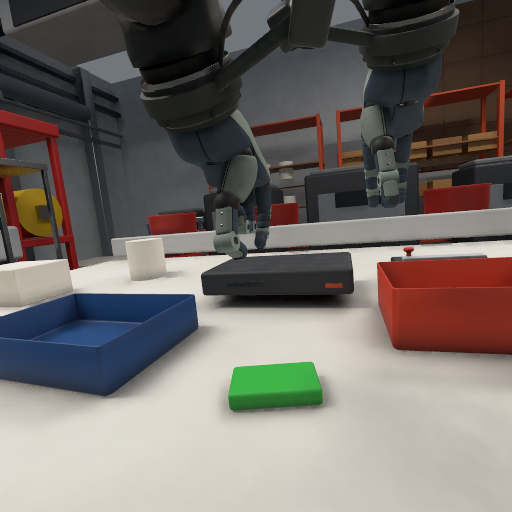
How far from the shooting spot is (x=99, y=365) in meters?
0.32

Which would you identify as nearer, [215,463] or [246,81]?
[215,463]

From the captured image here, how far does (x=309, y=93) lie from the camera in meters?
6.80

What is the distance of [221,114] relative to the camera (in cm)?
18.7

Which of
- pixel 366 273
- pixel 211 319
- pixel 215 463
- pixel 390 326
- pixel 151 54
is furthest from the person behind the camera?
pixel 366 273

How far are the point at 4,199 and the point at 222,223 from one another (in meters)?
3.09

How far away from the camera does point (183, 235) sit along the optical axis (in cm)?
147.8

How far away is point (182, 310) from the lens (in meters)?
0.46

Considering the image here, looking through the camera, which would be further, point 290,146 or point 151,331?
point 290,146

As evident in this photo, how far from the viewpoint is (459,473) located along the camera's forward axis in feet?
0.66

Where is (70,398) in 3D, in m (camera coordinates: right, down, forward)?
(-0.207, 0.159, 0.334)

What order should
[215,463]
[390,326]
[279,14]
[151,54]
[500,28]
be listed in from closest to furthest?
1. [151,54]
2. [279,14]
3. [215,463]
4. [390,326]
5. [500,28]

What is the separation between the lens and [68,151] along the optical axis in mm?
6779

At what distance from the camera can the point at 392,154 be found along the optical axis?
0.812 ft

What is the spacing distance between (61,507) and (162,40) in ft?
1.00

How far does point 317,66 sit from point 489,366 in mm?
7766

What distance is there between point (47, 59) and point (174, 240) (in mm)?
7571

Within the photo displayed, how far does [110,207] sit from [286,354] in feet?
28.18

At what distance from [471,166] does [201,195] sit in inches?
229.51

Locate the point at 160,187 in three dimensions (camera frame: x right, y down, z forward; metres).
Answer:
(-2.628, -1.885, 8.237)

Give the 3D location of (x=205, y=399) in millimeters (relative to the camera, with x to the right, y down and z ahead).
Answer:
(-52, 148, 309)

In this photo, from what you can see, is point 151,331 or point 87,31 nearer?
point 151,331

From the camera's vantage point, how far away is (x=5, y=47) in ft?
17.82
